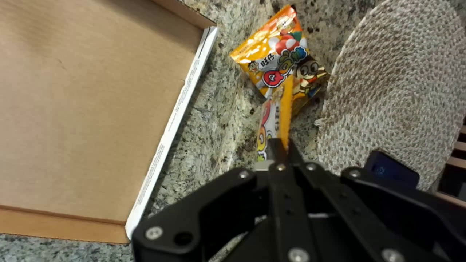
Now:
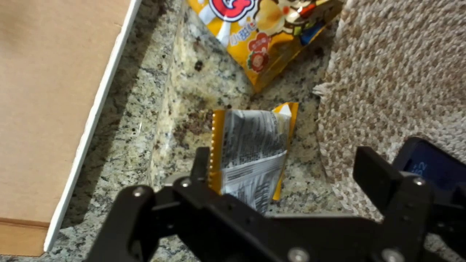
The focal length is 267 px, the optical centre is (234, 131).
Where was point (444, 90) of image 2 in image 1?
[392, 120]
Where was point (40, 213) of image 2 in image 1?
[120, 214]
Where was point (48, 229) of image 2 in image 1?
[126, 224]
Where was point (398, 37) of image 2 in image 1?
[361, 89]
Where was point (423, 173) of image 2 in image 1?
[383, 174]
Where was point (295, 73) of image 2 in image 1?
[304, 113]
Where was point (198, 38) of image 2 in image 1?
[252, 95]
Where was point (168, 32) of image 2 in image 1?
[212, 83]
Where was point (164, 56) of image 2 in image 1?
[208, 99]
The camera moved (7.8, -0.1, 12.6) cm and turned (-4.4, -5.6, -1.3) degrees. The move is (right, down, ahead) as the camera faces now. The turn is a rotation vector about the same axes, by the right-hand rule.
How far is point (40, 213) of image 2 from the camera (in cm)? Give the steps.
In image 1: (120, 214)
Lens distortion: small
Without the rotation = (120, 214) rotated by (4.4, 5.6, 1.3) degrees = (150, 187)
Shift in x = 150 - 40 = 110 px
Pixels from centre = 150 - 234 = -84 px
Depth = (focal length × move right - pixels from centre × move ahead) / shift = (267 × 7.8 - (-84) × 12.6) / 110 = (2082.6 - (-1058.4)) / 110 = 3141 / 110 = 28.6 cm
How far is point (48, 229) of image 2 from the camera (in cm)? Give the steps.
In image 1: (126, 224)
Lens distortion: small
Without the rotation = (126, 224) rotated by (4.4, 5.6, 1.3) degrees = (156, 197)
Shift in x = 156 - 48 = 108 px
Pixels from centre = 156 - 234 = -78 px
Depth = (focal length × move right - pixels from centre × move ahead) / shift = (267 × 7.8 - (-78) × 12.6) / 108 = (2082.6 - (-982.8)) / 108 = 3065.4 / 108 = 28.4 cm
